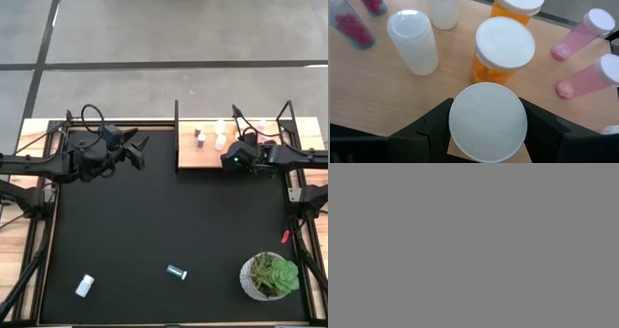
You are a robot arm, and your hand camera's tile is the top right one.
In gripper coordinates, the offset from the fingertips to the white-capped bottle at pixel (488, 104) is 0.1 in left, 0.5 in up and 0.8 in back.
